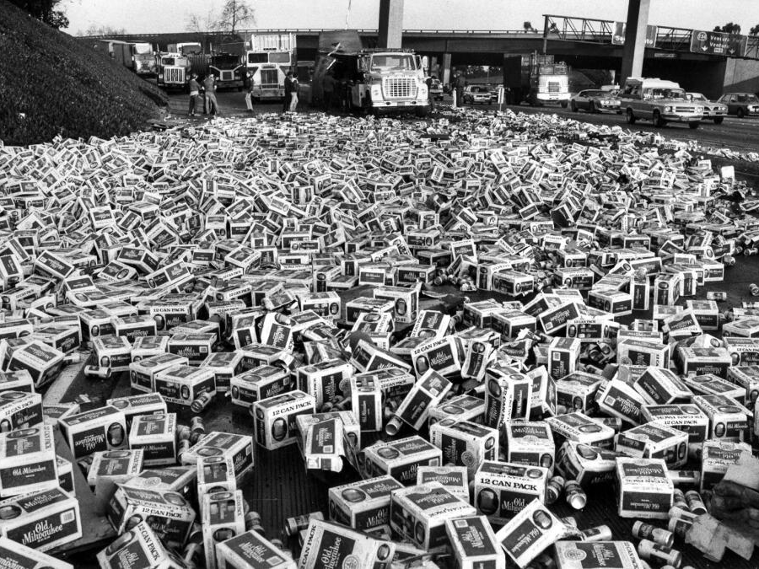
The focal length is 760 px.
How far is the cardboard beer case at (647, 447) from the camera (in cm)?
393.9
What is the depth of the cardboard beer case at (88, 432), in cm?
395.5
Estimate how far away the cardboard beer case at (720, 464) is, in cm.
373.2
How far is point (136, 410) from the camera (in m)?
4.15
